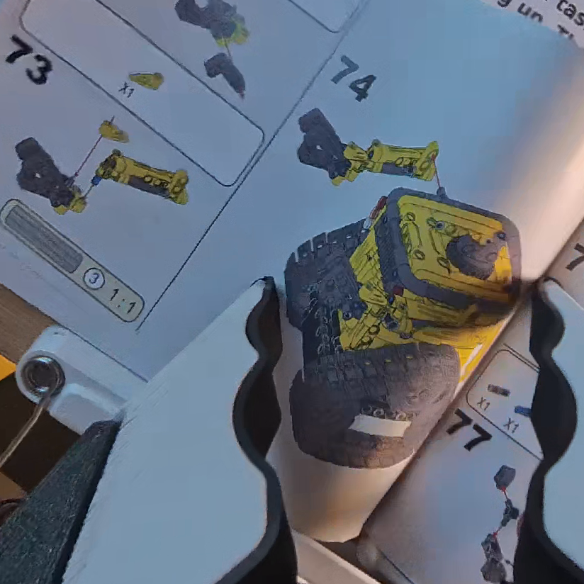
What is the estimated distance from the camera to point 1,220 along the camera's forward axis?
0.581ft

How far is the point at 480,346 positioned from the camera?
0.137m

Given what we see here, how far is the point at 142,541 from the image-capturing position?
0.074m

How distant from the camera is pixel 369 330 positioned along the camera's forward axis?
135mm

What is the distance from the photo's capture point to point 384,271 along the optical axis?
13.3 centimetres

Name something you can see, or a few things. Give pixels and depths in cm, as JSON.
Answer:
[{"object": "curled booklet page", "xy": [395, 323], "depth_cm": 13.3}]

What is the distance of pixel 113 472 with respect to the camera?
0.086 m

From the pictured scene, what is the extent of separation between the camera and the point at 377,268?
0.134 metres
